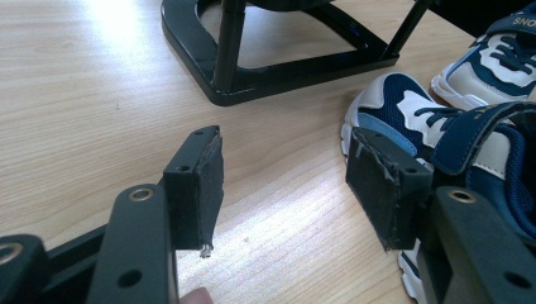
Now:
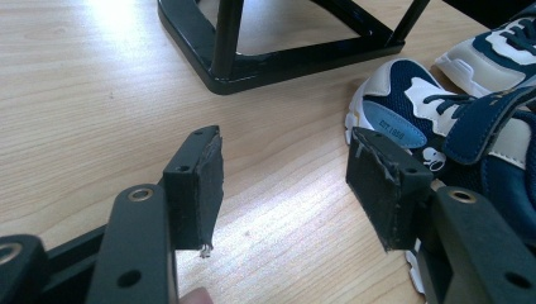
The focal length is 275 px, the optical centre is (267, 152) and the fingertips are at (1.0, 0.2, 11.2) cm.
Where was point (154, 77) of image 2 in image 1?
[158, 89]
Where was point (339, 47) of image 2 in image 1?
[336, 59]
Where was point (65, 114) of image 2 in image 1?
[74, 125]
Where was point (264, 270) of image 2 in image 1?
[263, 274]
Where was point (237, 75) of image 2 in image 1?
[237, 87]
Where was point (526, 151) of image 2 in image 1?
[506, 163]
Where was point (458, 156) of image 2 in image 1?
[445, 166]
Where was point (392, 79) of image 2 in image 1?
[385, 91]
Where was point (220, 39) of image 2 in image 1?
[222, 52]
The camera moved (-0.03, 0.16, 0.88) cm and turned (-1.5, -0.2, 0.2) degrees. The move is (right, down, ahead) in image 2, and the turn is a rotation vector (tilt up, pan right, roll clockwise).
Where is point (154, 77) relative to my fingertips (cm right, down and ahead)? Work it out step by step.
In image 1: (158, 89)
Lens distortion: small
Corrected for the turn = (158, 89) rotated by (1.5, 0.2, -0.2) degrees = (158, 82)
Shift in y = 82 - 77 = 5 px, too small to triangulate
Depth by eye ≈ 21.7 cm
Right of the camera = (x - centre x) * depth / focal length = (154 - 267) * 21.7 / 275 = -8.9 cm
Down from the camera = (y - centre y) * depth / focal length = (77 - 152) * 21.7 / 275 = -5.9 cm
From the fingertips = (right, down, depth) - fingertips = (-8.9, -5.9, 21.7) - (1.0, 0.2, 11.2) = (-9.9, -6.1, 10.5) cm
If I closed now, would that point be between the fingertips? no
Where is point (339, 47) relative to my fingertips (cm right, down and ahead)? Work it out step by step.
In image 1: (336, 59)
Lens distortion: small
Corrected for the turn = (336, 59) rotated by (1.5, 0.2, -0.2) degrees = (337, 51)
Shift in y = 51 - 47 = 4 px, too small to triangulate
Depth by eye ≈ 29.2 cm
Right of the camera = (x - centre x) * depth / focal length = (339 - 267) * 29.2 / 275 = 7.6 cm
Down from the camera = (y - centre y) * depth / focal length = (47 - 152) * 29.2 / 275 = -11.1 cm
From the fingertips = (right, down, depth) - fingertips = (7.6, -11.1, 29.2) - (1.0, 0.2, 11.2) = (6.6, -11.3, 18.0) cm
If I closed now, would that point be between the fingertips? no
